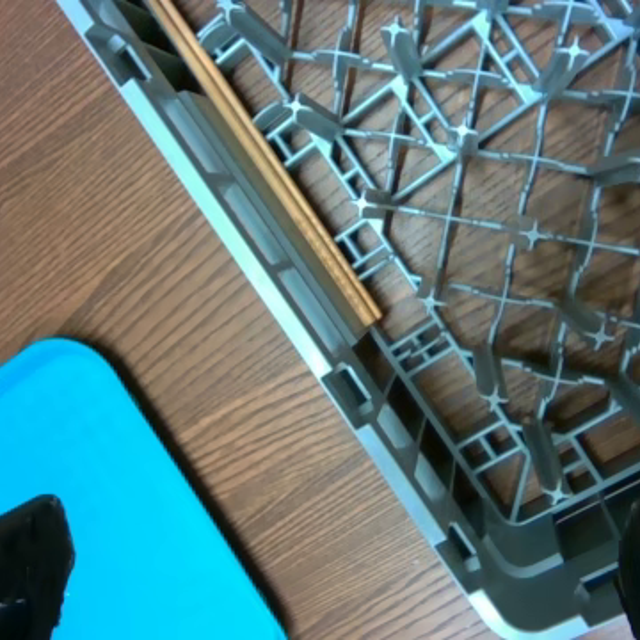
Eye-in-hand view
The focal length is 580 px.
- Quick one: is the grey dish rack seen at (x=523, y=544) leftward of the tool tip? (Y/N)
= N
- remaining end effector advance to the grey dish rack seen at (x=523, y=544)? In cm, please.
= 17.0
